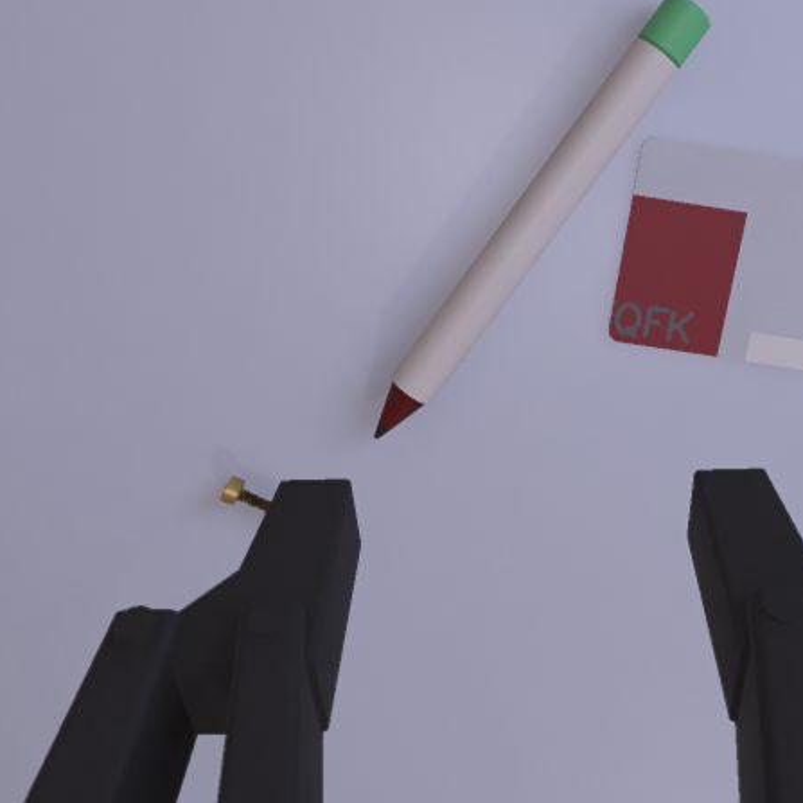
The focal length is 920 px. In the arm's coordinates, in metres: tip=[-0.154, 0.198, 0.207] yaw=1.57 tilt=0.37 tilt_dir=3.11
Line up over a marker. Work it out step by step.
Marker: pixel (545, 205)
Going straight down, the gripper lands at: (512, 341)
Gap right in the image: about 0.009 m
Gap up in the image: about 0.036 m
Image right, in the arm's axes = (cos(yaw), sin(yaw)) = (cos(1.57), sin(1.57)) = (0.001, 1.000)
Image up, in the arm's axes = (-sin(yaw), cos(yaw)) = (-1.000, 0.001)
Move = gap right * image right + gap up * image up = 0.009 * (0.001, 1.000) + 0.036 * (-1.000, 0.001) = (-0.036, 0.009) m
New position = tip + move = (-0.154, 0.198) + (-0.036, 0.009) = (-0.190, 0.207) m
Length of the move = sqrt((-0.036)^2 + 0.009^2) = 0.037 m
Lined up before the move (within 0.02 m)? 0.037 >= 0.02, so no
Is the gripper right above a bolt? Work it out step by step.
Bolt: pixel (243, 494)
Going straight down, the gripper lands at: (512, 341)
Gap right in the image: about -0.074 m
Gap up in the image: about -0.040 m
Image right, in the arm's axes = (cos(yaw), sin(yaw)) = (cos(1.57), sin(1.57)) = (0.001, 1.000)
Image up, in the arm's axes = (-sin(yaw), cos(yaw)) = (-1.000, 0.001)
Move = gap right * image right + gap up * image up = -0.074 * (0.001, 1.000) + (-0.040) * (-1.000, 0.001) = (0.040, -0.074) m
New position = tip + move = (-0.154, 0.198) + (0.040, -0.074) = (-0.114, 0.124) m
Length of the move = sqrt(0.040^2 + (-0.074)^2) = 0.084 m
Lined up (within 0.02 m)? 0.084 >= 0.02, so no
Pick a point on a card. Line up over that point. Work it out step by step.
Card: pixel (784, 261)
Going straight down, the gripper lands at: (512, 341)
Gap right in the image: about 0.073 m
Gap up in the image: about 0.019 m
Image right, in the arm's axes = (cos(yaw), sin(yaw)) = (cos(1.57), sin(1.57)) = (0.001, 1.000)
Image up, in the arm's axes = (-sin(yaw), cos(yaw)) = (-1.000, 0.001)
Move = gap right * image right + gap up * image up = 0.073 * (0.001, 1.000) + 0.019 * (-1.000, 0.001) = (-0.019, 0.073) m
New position = tip + move = (-0.154, 0.198) + (-0.019, 0.073) = (-0.173, 0.271) m
Length of the move = sqrt((-0.019)^2 + 0.073^2) = 0.075 m
Lined up before the move (within 0.02 m)? 0.075 >= 0.02, so no
